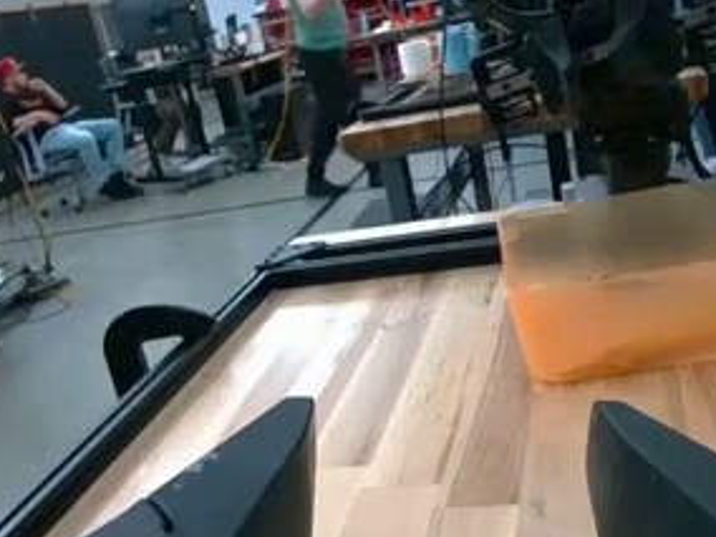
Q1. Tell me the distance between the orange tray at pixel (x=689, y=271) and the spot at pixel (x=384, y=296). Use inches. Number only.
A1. 12.7

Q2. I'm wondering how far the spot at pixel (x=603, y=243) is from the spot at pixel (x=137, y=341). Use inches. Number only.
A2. 15.7

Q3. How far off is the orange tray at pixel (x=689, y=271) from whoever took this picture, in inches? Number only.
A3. 18.8

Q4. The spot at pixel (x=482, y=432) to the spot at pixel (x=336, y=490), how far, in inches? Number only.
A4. 3.7

